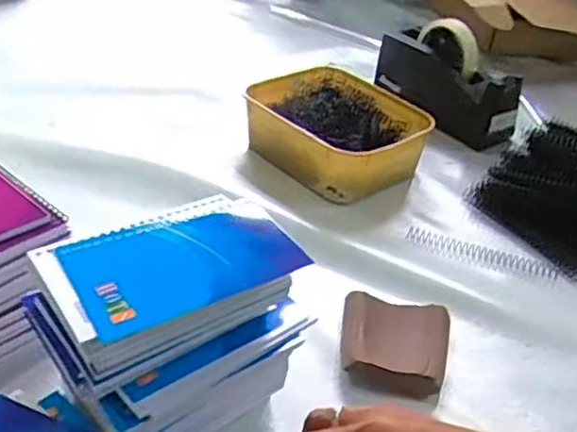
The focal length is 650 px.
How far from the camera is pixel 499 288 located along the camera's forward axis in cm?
62.0

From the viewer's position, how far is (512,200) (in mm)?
695

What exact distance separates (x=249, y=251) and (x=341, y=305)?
0.21 meters

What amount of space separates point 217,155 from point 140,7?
605mm

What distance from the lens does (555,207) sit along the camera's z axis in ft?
2.24

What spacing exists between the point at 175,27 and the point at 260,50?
18.0 cm

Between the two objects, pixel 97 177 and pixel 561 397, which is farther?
pixel 97 177

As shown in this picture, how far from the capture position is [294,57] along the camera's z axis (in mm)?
1207

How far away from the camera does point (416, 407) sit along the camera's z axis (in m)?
0.49

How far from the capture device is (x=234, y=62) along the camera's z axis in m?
1.25

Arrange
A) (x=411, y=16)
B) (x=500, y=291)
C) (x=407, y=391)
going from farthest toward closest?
(x=411, y=16)
(x=500, y=291)
(x=407, y=391)

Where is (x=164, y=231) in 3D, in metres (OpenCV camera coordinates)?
(-0.076, 0.010, 0.398)

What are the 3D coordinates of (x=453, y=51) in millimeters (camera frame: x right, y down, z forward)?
(221, -220, 858)

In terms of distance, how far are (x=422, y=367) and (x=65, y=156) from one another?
0.45 meters

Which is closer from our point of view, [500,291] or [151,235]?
[151,235]

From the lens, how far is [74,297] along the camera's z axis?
34.8 centimetres

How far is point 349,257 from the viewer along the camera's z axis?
64.0cm

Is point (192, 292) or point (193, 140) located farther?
point (193, 140)

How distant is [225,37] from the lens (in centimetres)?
125.2

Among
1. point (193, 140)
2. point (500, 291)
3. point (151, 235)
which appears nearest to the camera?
point (151, 235)

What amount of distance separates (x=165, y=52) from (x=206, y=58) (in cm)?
8.5

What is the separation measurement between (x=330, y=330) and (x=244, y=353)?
0.541ft

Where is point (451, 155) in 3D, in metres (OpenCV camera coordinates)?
(0.208, -0.078, 0.818)
